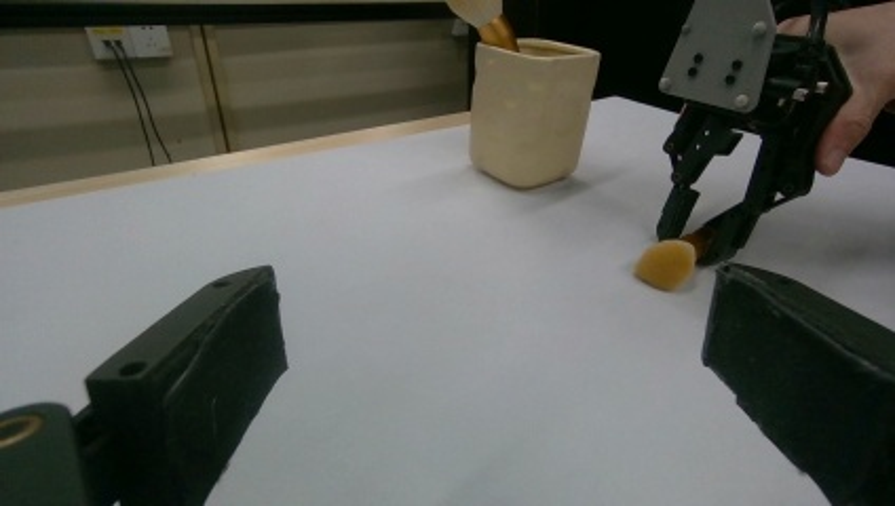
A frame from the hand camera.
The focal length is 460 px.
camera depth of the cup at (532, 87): 0.344 m.
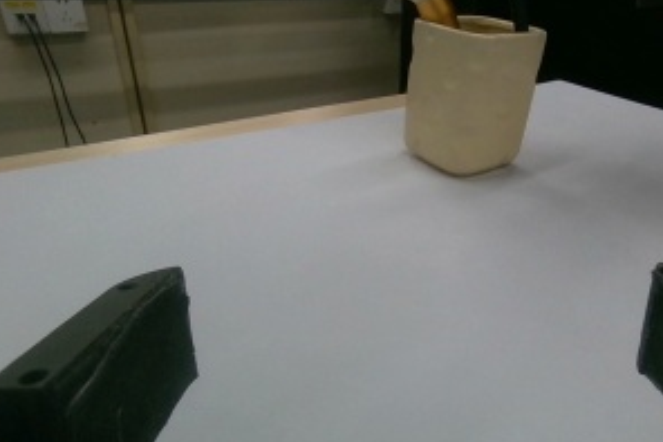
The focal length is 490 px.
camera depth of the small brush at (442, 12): 0.364 m.
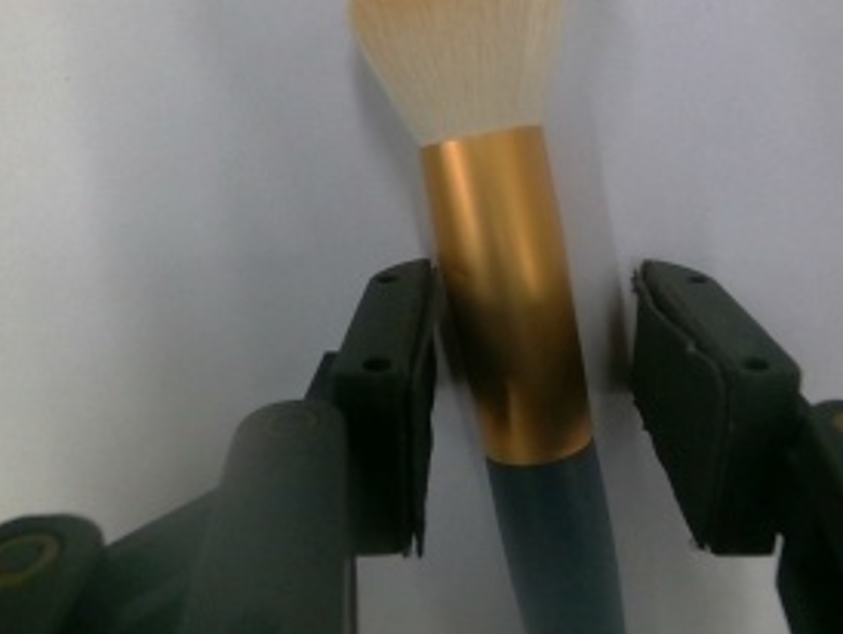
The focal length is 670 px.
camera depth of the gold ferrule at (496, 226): 0.078 m.
